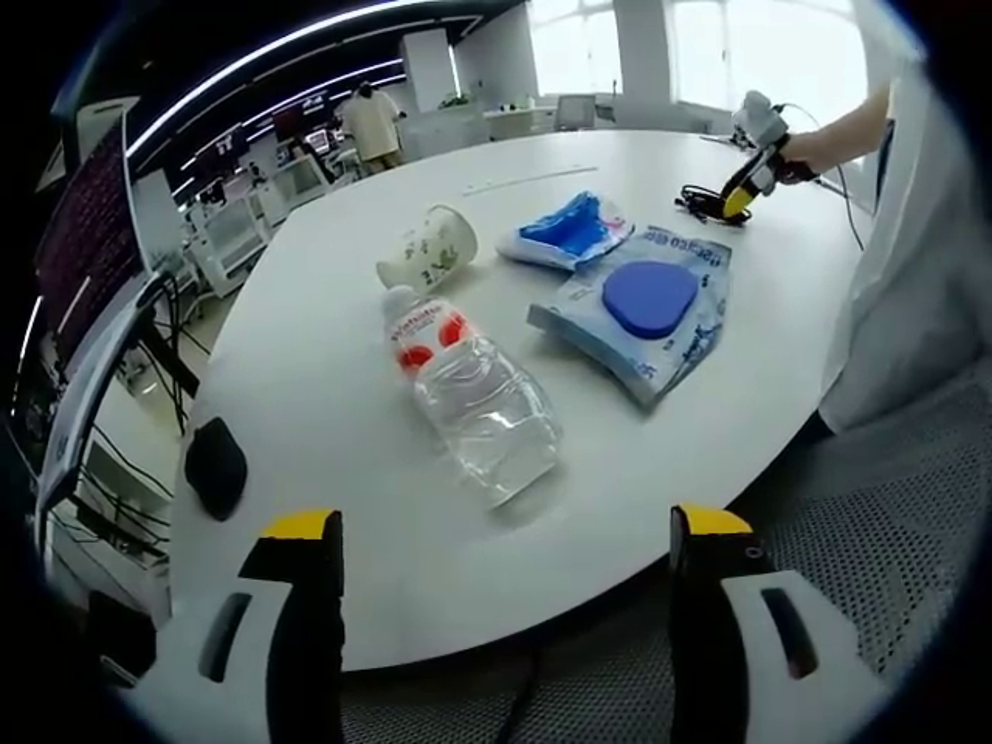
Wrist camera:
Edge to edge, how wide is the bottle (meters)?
approximately 0.053 m
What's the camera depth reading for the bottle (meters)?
approximately 0.159 m
